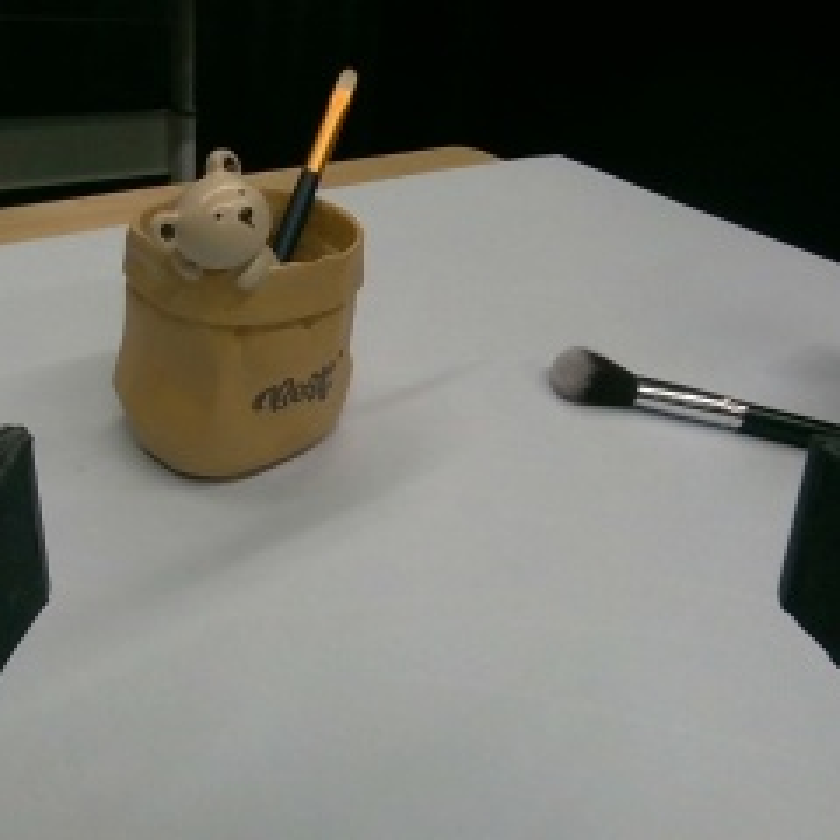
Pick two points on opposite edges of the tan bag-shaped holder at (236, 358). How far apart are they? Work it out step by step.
Real size ≈ 7.4 cm
Opposite edges: (124, 339), (348, 339)
Size in the image = 348 − 124 = 224 px
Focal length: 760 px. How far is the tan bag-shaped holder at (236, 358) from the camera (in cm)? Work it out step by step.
Distance = focal length × real size ÷ size in the image = 760 × 7.4 ÷ 224 = 25.1 cm
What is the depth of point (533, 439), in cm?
30.5
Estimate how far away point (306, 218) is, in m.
0.273
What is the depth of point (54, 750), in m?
0.177
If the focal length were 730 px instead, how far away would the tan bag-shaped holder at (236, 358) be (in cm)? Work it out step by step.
Distance = focal length × real size ÷ size in the image = 730 × 7.4 ÷ 224 = 24.1 cm
